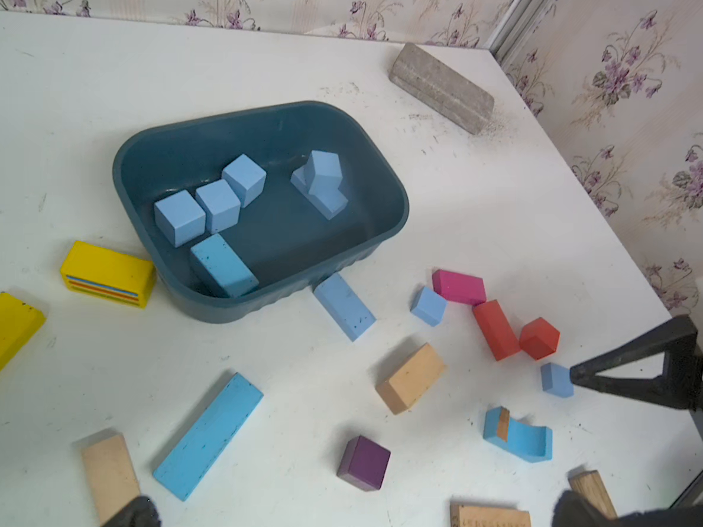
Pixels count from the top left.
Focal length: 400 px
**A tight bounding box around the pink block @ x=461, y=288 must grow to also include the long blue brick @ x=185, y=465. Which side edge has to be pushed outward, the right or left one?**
left

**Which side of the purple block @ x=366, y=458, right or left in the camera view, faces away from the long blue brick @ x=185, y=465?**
right

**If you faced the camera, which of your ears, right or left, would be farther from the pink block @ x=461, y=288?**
right

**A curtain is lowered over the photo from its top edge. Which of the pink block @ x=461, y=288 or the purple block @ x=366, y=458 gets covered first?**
the pink block

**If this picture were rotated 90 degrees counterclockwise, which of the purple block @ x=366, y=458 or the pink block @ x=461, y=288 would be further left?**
the pink block

